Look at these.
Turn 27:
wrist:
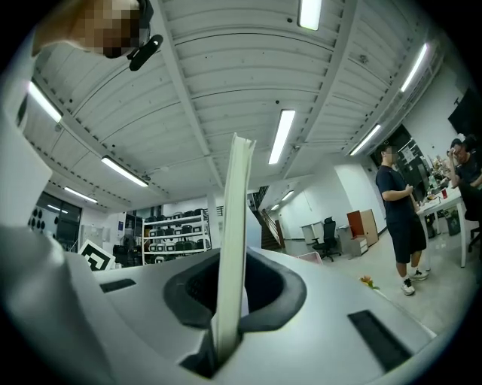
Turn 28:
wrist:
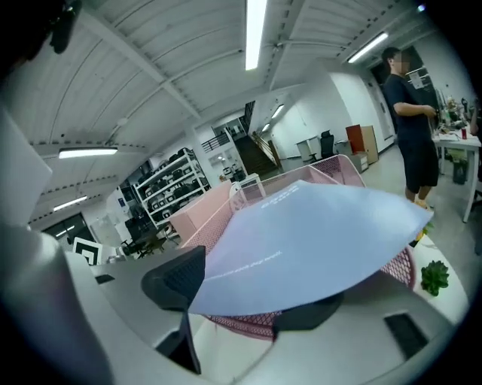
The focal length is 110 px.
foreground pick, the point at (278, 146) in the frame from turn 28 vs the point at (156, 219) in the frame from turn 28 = The point at (156, 219) in the frame from turn 28
